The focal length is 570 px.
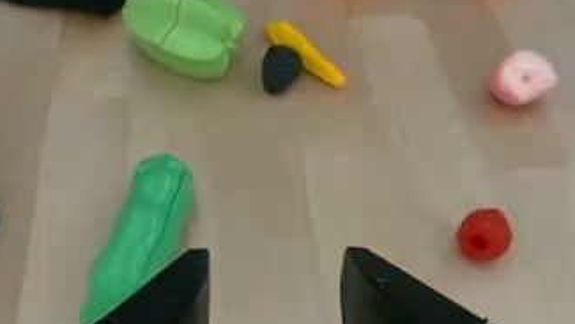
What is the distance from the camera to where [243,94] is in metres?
0.334

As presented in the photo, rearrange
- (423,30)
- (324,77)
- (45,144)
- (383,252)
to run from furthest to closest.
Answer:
(423,30)
(324,77)
(45,144)
(383,252)

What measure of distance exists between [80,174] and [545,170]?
0.796 feet

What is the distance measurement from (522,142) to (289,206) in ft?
0.439

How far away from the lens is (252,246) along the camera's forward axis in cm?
27.3

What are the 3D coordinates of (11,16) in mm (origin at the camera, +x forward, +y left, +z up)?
(365, 184, 97)

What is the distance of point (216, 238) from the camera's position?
0.274m

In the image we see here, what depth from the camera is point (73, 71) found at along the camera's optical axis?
337 mm

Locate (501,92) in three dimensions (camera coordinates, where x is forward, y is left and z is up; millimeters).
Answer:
(330, -117, 38)

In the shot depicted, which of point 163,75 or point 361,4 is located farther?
point 361,4

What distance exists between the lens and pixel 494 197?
0.982ft

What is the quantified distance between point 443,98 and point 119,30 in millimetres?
204

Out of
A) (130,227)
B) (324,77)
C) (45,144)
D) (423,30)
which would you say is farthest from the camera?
(423,30)

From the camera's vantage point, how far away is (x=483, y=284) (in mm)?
269

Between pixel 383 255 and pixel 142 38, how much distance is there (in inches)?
6.97

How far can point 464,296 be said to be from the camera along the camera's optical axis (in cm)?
26.5

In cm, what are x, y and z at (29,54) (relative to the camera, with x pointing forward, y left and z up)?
(34.5, 16.2, 6.8)

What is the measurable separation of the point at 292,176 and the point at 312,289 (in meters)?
0.064

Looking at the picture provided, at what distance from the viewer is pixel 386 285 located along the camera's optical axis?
88mm

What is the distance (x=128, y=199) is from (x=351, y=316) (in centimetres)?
17.9

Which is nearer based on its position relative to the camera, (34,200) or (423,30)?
(34,200)

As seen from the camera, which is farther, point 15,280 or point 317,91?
point 317,91

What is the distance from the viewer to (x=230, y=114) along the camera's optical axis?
32.3 cm
